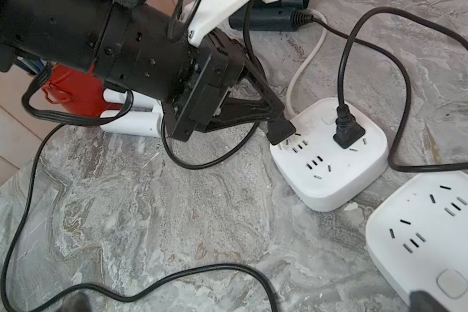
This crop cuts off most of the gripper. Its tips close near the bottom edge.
**Question:** From the wrist camera, does the black plug at (x=348, y=134) show up left or right of the gripper?
**Answer:** right

**Question:** How close are the fingertips to the white square power strip at (x=326, y=171), distance-wise? Spell it out.
**Answer:** twenty-two centimetres

**Question:** If I'm looking through this camera, how far away is the black plug at (x=348, y=134)? Spell it out.
**Answer:** thirty centimetres

